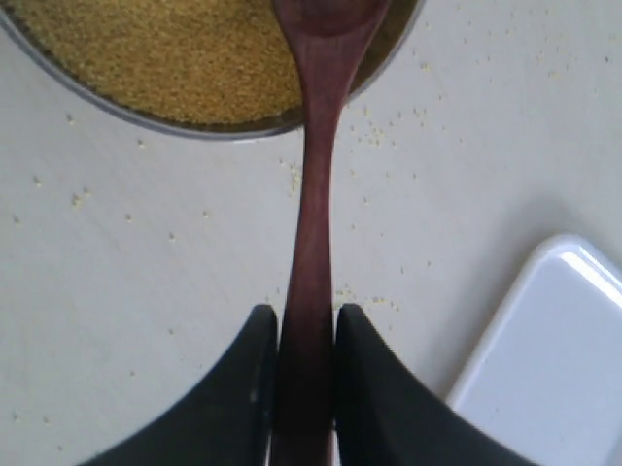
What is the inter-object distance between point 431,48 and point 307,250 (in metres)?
0.178

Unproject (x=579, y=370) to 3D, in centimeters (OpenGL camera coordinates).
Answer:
(18.1, -10.6, -32.3)

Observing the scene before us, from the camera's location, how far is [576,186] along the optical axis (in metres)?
0.299

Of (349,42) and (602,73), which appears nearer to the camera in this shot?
(349,42)

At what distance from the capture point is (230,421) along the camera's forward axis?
0.227ft

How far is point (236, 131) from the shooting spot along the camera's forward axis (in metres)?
0.147

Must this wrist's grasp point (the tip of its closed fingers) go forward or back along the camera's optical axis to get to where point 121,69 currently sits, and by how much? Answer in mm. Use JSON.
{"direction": "forward", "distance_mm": 25}

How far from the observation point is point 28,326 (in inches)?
7.45

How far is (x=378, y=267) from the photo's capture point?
0.820ft

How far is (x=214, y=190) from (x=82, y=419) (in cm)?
11.1

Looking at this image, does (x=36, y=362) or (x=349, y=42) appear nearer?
(x=349, y=42)

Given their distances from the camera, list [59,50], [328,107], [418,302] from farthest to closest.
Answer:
[418,302] → [59,50] → [328,107]

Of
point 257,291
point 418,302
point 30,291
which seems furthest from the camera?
point 418,302

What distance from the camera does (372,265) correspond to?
248 mm

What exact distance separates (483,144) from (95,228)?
0.200m

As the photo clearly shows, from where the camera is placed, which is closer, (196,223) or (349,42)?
(349,42)

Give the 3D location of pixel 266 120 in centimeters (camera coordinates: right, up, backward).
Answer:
(-1.4, 3.1, -16.1)

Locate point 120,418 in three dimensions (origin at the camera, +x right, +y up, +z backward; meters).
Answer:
(-0.081, -0.089, -0.209)

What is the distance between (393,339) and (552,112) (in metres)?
0.161

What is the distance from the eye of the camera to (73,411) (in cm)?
20.1

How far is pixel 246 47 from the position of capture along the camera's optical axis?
16.2 centimetres

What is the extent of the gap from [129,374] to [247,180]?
0.321ft

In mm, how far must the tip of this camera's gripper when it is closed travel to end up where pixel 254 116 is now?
81

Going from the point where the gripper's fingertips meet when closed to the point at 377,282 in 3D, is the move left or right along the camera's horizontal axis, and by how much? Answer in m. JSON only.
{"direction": "right", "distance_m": 0.037}

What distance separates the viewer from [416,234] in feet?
0.841

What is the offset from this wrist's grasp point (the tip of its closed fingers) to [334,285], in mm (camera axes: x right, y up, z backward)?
(14, -5, -121)
